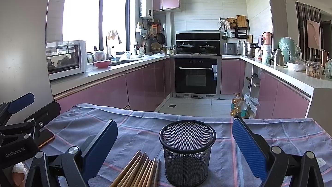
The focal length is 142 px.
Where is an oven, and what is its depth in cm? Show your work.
Location: (196, 78)
Edge pixels: (174, 75), (220, 77)
Apparent size = √((220 − 174)² + (77 − 75)²) = 46 px
True size ≈ 81.7 cm
Distance = focal length × true size / apparent size = 142 × 81.7 / 46 = 252.2 cm
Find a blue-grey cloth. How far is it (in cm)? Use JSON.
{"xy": [276, 136], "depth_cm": 28.2}
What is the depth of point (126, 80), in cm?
123.3
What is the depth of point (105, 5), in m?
1.703
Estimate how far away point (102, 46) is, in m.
1.737
